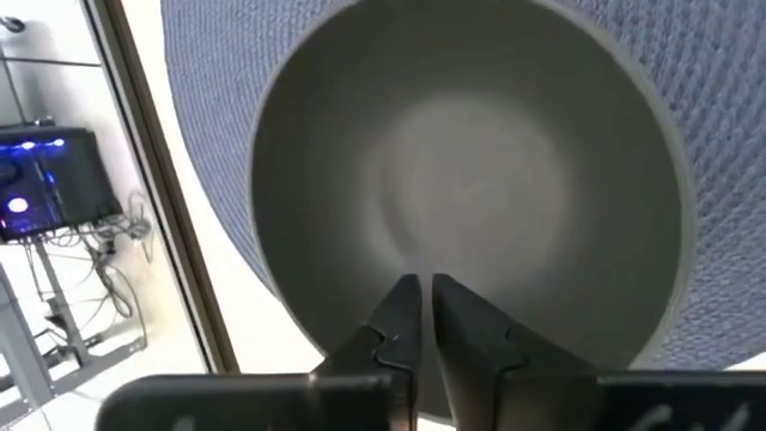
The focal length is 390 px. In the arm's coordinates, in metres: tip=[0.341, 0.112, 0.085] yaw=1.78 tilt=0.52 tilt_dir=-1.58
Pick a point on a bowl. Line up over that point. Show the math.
Bowl: pixel (480, 180)
Going straight down, the gripper lands at: (490, 227)
Gap right in the picture ~ -0.006 m
Gap up in the picture ~ 0.021 m
Picture right, in the arm's axes = (cos(yaw), sin(yaw)) = (cos(1.78), sin(1.78)) = (-0.208, 0.978)
Picture up, in the arm's axes = (-sin(yaw), cos(yaw)) = (-0.978, -0.208)
Move = gap right * picture right + gap up * picture up = -0.006 * (-0.208, 0.978) + 0.021 * (-0.978, -0.208) = (-0.019, -0.010) m
Goal = tip + move = (0.341, 0.112) + (-0.019, -0.010) = (0.322, 0.102) m
Distance to move = sqrt((-0.019)**2 + (-0.010)**2) = 0.021 m
Lined up before the move (within 0.02 m)? 0.021 >= 0.02, so no
